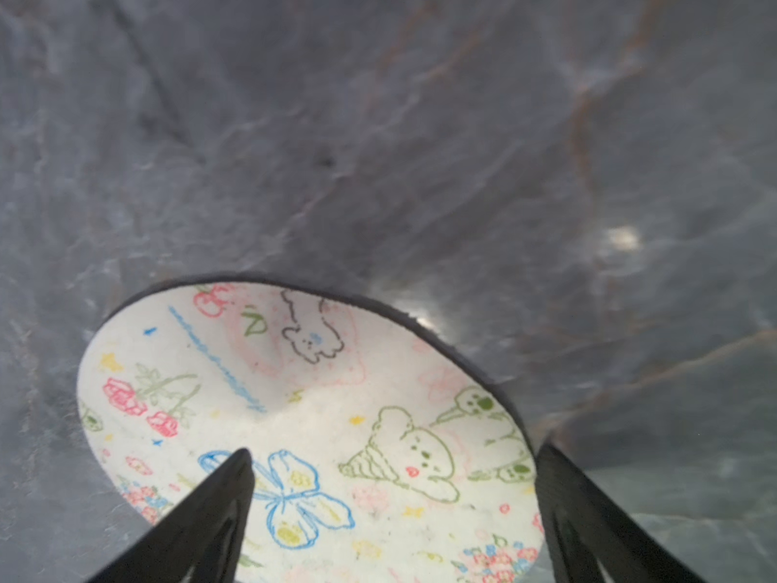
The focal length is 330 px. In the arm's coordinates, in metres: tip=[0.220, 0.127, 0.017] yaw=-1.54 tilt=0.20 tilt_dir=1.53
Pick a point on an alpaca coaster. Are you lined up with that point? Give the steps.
Alpaca coaster: at (396, 494)
Going straight down, the gripper lands at: (397, 448)
Gap right in the image ≈ -0.001 m
Gap up in the image ≈ -0.021 m
Image right, in the arm's axes = (cos(yaw), sin(yaw)) = (cos(-1.54), sin(-1.54)) = (0.031, -1.000)
Image up, in the arm's axes = (-sin(yaw), cos(yaw)) = (1.000, 0.031)
Move = gap right × image right + gap up × image up = -0.001 × (0.031, -1.000) + (-0.021) × (1.000, 0.031) = (-0.021, 0.000) m
New position = tip + move = (0.220, 0.127) + (-0.021, 0.000) = (0.199, 0.127) m
Distance to move = √((-0.021)² + 0.000²) = 0.021 m
Lined up (within 0.02 m)? 0.021 ≥ 0.02, so no
